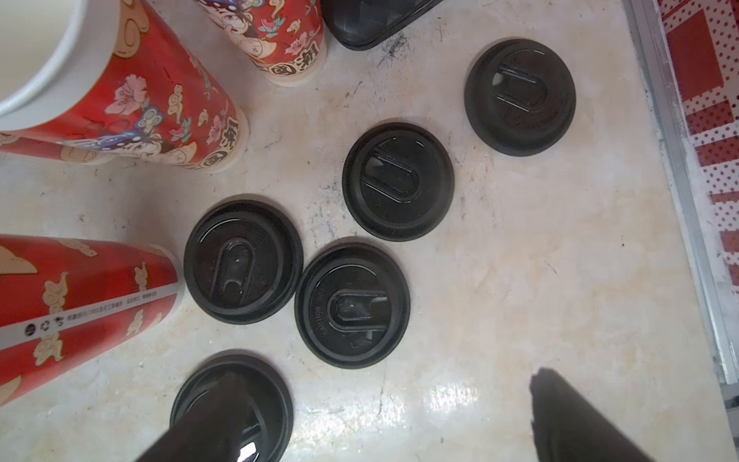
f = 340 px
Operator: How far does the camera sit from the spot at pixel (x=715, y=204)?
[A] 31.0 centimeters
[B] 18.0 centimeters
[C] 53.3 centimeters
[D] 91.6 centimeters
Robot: A
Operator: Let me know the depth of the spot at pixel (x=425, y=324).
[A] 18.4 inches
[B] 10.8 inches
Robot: B
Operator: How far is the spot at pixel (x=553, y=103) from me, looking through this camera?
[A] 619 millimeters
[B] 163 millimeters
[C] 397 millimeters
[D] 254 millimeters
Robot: D
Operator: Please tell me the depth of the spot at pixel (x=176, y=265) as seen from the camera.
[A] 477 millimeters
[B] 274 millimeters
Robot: B
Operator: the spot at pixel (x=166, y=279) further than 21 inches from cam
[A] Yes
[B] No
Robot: B
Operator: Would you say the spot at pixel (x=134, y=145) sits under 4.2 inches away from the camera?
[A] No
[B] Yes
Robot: A
